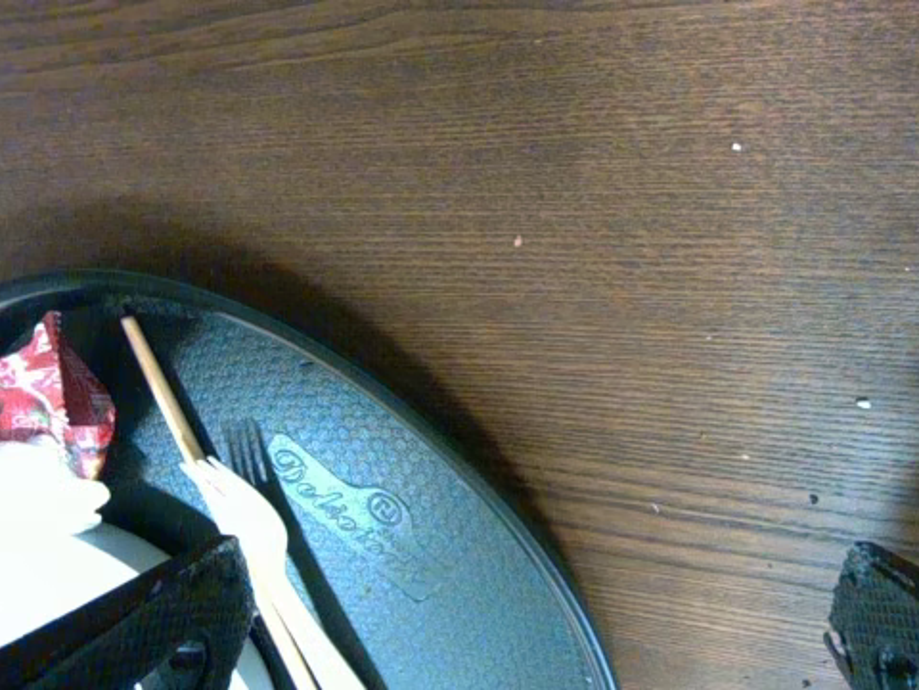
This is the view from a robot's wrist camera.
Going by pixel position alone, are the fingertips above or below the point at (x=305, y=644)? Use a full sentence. The fingertips appear above the point at (x=305, y=644) in the image.
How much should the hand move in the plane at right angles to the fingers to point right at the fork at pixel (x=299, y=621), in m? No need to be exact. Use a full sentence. Pointing the fingers straight at the fork at pixel (x=299, y=621) calls for a shift of 0.11m left and 0.15m down.
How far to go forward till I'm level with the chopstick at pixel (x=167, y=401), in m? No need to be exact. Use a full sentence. Along the gripper's pointing direction, the chopstick at pixel (x=167, y=401) lies ahead of the fingertips by 0.14m.
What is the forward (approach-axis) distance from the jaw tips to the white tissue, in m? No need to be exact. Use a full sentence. Along where the gripper points, the separation between its tips and the white tissue is 0.13m.
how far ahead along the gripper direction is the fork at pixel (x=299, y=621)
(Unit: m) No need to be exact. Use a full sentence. The remaining forward travel before the fingers are even with the fork at pixel (x=299, y=621) is 0.12m.
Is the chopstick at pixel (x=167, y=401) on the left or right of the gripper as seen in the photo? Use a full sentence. To center on the chopstick at pixel (x=167, y=401), the arm must translate left.
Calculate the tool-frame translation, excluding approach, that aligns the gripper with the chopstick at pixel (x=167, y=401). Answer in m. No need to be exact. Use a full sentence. The sideways and vertical offset from the gripper's axis to the chopstick at pixel (x=167, y=401) is 0.15m left and 0.05m down.
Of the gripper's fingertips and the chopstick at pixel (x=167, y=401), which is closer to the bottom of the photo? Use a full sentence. The gripper's fingertips are nearer the bottom of the photo than the chopstick at pixel (x=167, y=401).
